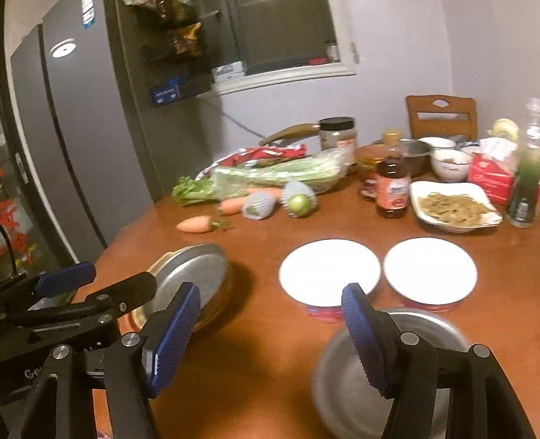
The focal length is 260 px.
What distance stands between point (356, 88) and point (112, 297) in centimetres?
148.4

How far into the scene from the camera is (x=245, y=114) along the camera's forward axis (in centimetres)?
143.5

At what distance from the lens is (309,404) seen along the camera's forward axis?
0.655 ft

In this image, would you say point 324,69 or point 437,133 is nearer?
point 437,133

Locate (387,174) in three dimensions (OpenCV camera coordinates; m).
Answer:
(0.195, -0.076, 0.401)

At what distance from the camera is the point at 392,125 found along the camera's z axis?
52.12 inches

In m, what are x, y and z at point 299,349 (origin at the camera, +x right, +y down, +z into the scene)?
(0.032, 0.141, 0.258)

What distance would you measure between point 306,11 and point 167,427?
1693 mm

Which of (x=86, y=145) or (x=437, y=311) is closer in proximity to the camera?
(x=437, y=311)

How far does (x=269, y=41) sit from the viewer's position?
4.102 ft

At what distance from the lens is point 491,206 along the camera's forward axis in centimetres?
34.4

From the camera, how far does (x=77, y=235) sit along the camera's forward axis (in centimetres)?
126.7

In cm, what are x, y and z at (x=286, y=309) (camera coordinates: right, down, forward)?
(2.0, 11.2, 31.2)

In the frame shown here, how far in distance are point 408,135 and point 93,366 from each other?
1.629 meters

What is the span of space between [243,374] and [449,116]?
1510 mm

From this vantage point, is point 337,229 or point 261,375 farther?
point 337,229

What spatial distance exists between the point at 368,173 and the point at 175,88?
879mm

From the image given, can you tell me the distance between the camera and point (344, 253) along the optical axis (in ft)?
1.023

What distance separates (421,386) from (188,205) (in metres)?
0.644

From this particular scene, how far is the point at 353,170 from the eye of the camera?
627 millimetres

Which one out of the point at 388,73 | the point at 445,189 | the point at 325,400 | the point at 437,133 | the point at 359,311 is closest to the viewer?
the point at 359,311

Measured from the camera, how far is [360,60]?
1.165 metres

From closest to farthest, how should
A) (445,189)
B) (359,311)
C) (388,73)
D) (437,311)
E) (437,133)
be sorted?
1. (359,311)
2. (437,311)
3. (445,189)
4. (437,133)
5. (388,73)
